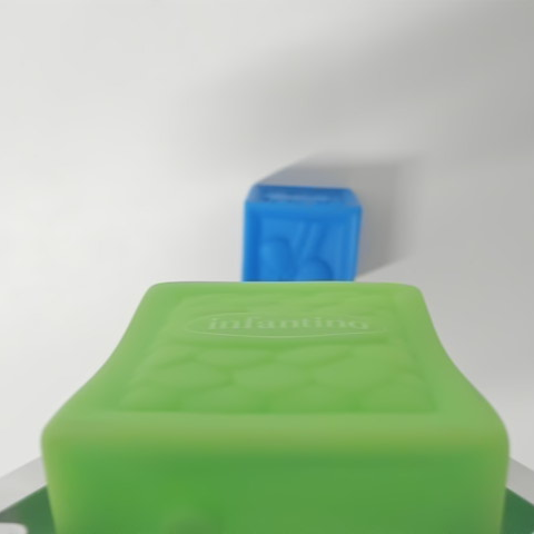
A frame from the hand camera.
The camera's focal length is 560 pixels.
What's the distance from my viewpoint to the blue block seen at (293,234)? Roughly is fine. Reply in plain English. I'd estimate 26 cm.
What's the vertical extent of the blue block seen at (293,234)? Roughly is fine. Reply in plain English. It's 5 cm tall.
